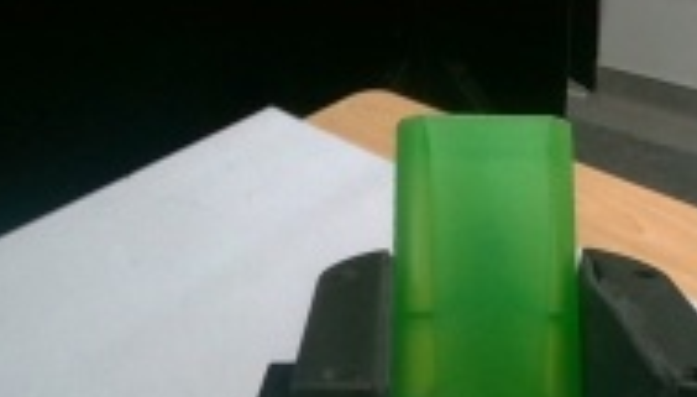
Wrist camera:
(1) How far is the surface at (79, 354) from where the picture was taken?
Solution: 0.42 m
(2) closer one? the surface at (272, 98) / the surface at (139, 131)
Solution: the surface at (139, 131)
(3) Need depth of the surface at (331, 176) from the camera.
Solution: 0.54 m
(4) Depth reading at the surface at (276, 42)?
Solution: 1.29 m
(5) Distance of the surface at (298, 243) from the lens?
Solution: 0.48 m
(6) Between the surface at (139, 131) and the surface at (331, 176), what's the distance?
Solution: 0.66 m
